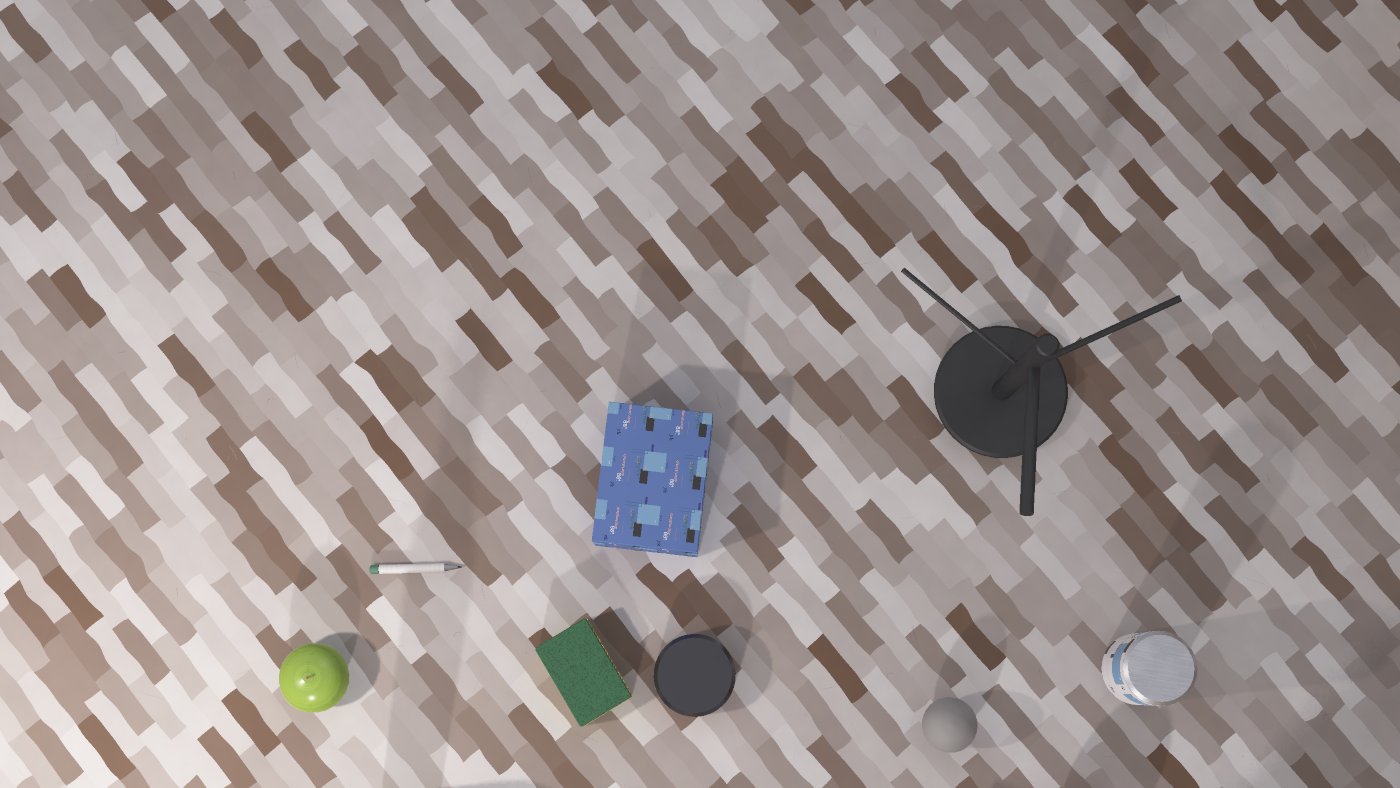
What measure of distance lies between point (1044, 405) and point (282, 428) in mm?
816

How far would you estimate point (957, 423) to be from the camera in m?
1.995

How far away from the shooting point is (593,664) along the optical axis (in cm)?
193.3

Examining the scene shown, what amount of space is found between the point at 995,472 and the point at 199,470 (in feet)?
2.792

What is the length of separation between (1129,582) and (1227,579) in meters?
0.104

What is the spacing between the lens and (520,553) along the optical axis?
1989 mm

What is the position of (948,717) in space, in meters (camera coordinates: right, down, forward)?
(0.253, 0.329, 1.907)

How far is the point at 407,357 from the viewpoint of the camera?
2.021 meters

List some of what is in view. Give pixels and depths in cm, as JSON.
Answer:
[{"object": "sponge", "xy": [583, 672], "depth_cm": 193.2}, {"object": "can", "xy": [694, 675], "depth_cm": 193.4}]

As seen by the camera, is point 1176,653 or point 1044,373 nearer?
point 1176,653

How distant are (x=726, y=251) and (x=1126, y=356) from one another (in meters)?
0.446

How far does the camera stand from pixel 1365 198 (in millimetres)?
2046

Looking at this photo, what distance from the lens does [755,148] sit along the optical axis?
6.746 ft

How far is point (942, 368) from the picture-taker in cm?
200.4

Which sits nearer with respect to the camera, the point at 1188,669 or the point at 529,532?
the point at 1188,669

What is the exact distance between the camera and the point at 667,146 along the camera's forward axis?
6.748 feet

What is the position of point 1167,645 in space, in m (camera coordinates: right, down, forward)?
(0.465, 0.250, 1.863)
